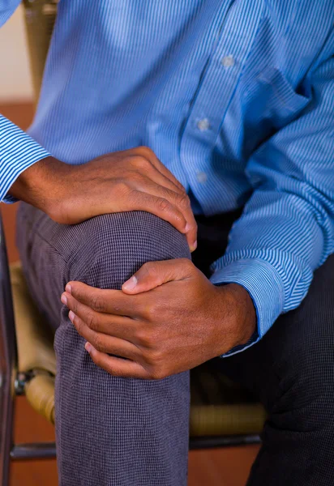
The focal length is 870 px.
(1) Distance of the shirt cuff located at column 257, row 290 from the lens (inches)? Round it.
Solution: The shirt cuff located at column 257, row 290 sits about 34in away.
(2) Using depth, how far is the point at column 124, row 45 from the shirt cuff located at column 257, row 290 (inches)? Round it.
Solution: About 12in.
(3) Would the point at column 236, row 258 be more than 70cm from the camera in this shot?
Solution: Yes.
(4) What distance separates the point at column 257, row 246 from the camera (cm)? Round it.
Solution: It's 91cm away.
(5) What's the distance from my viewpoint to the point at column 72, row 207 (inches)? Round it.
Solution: Roughly 32in.
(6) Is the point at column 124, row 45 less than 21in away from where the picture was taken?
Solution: No.
